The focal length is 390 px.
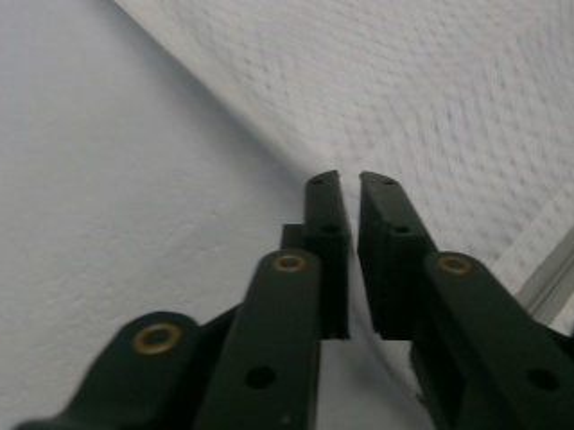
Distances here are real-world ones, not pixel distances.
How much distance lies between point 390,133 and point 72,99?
0.116 metres

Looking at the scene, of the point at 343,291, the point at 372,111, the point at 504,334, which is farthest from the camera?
the point at 372,111

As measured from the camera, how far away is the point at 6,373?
117 millimetres

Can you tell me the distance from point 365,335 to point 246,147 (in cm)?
7.6

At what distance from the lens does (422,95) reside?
6.03 inches

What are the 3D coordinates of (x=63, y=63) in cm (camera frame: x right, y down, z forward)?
(-8.0, -5.5, 14.8)

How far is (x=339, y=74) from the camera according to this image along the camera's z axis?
15.7 centimetres

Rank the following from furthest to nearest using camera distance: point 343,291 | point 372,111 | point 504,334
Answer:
point 372,111, point 343,291, point 504,334

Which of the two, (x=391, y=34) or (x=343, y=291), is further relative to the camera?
(x=391, y=34)

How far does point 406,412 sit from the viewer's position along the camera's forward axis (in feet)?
0.359

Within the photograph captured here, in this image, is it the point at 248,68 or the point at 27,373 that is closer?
the point at 27,373

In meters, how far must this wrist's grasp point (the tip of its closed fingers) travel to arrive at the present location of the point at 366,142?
0.048

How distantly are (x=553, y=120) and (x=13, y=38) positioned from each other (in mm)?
211

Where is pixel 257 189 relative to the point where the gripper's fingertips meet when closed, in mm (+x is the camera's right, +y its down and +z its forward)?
(-30, -11, 27)

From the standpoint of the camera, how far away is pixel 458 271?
6.9cm

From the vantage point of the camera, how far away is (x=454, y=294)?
2.47 inches

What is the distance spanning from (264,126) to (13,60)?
0.092m

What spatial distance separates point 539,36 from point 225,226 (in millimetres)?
158

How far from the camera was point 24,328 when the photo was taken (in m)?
0.121

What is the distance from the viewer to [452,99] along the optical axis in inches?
5.99

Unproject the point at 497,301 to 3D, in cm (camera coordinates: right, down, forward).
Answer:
(3.5, 1.4, 6.1)

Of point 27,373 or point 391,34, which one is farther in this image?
point 391,34

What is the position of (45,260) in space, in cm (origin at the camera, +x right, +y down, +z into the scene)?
(-7.5, 1.4, 12.8)

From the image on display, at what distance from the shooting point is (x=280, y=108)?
0.488 ft

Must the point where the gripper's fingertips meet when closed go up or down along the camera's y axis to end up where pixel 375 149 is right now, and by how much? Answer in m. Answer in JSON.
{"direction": "up", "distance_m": 0.027}

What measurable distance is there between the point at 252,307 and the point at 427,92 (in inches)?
5.03

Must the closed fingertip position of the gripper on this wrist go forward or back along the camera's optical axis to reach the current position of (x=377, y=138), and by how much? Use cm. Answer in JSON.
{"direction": "forward", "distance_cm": 3.7}
